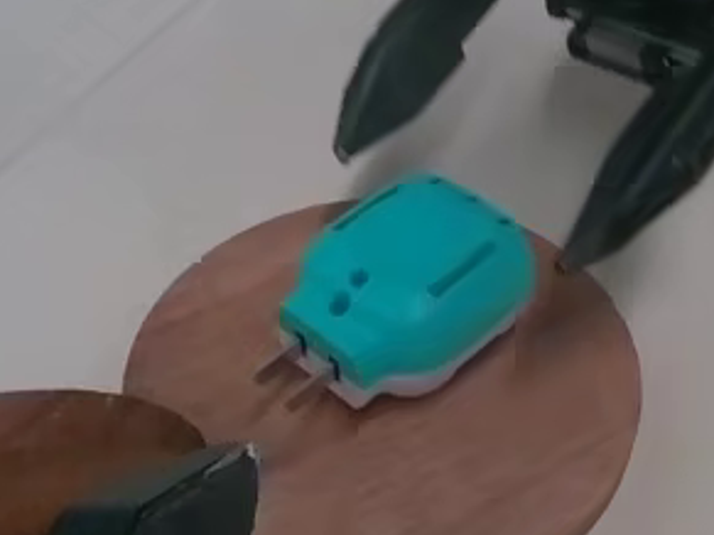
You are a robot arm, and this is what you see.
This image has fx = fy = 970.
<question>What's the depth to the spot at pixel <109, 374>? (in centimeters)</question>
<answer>approximately 26.7 centimeters</answer>
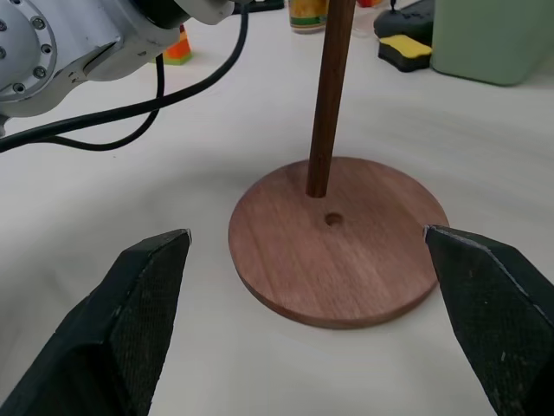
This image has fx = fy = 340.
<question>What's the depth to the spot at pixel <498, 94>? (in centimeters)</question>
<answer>approximately 32.7 centimeters</answer>
